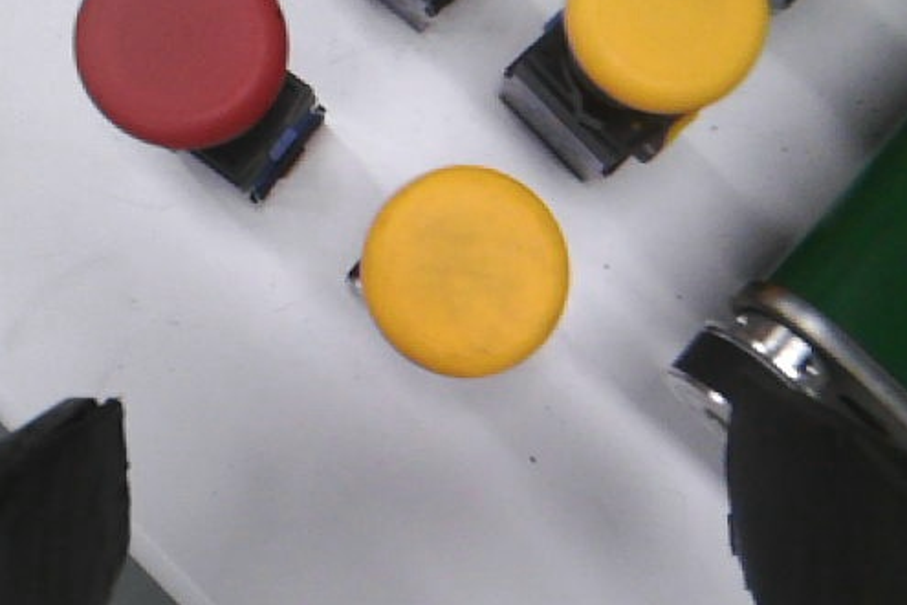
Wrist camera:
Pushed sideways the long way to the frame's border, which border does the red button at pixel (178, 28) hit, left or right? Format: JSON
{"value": "right"}
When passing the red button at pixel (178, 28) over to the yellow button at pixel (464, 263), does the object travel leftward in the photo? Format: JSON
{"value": "no"}
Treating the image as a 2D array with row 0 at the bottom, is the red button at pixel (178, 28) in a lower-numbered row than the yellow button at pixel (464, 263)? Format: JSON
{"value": "no"}
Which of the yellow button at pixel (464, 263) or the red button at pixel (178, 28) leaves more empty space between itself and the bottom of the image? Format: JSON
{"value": "the red button"}
